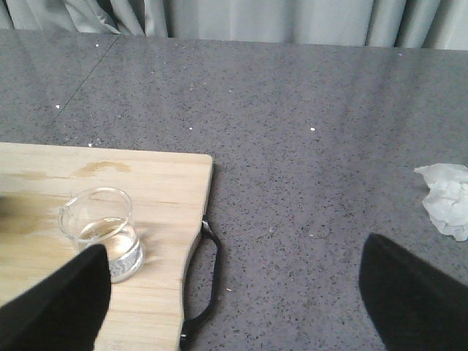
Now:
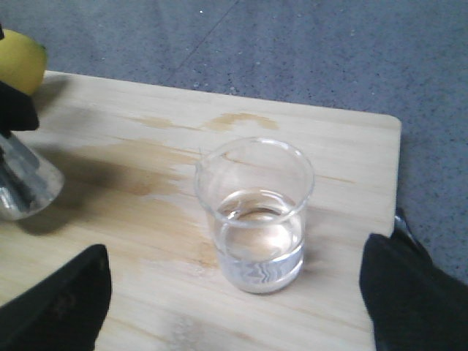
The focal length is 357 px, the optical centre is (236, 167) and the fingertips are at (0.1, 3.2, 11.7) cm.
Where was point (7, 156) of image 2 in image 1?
out of view
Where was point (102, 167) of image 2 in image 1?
out of view
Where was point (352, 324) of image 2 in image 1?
[169, 288]
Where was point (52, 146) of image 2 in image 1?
out of view
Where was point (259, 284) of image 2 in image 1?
[113, 277]
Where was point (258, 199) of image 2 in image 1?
[107, 224]
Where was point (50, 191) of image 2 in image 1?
out of view
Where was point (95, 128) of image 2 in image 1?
out of view
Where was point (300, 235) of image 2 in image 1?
[134, 240]
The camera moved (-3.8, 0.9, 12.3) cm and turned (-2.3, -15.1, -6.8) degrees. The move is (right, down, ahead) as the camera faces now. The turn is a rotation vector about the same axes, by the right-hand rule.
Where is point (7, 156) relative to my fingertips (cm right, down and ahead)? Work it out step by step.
In image 1: out of view, so can't triangulate
Depth ~ 19.0 cm
Right of the camera = (x - centre x) * depth / focal length = (7 - 236) * 19.0 / 357 = -12.2 cm
Down from the camera = (y - centre y) * depth / focal length = (156 - 167) * 19.0 / 357 = -0.6 cm
Offset = (right, down, depth) - fingertips = (-12.2, -0.6, 19.0) - (0.1, 3.2, 11.7) = (-12.3, -3.8, 7.3) cm
Would the fingertips close on that exact spot? no
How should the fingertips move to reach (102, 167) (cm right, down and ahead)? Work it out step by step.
In image 1: out of view, so can't triangulate
Depth ~ 24.7 cm
Right of the camera = (x - centre x) * depth / focal length = (102 - 236) * 24.7 / 357 = -9.3 cm
Down from the camera = (y - centre y) * depth / focal length = (167 - 167) * 24.7 / 357 = 0.0 cm
Offset = (right, down, depth) - fingertips = (-9.3, 0.0, 24.7) - (0.1, 3.2, 11.7) = (-9.4, -3.2, 13.0) cm
Would the fingertips close on that exact spot? no
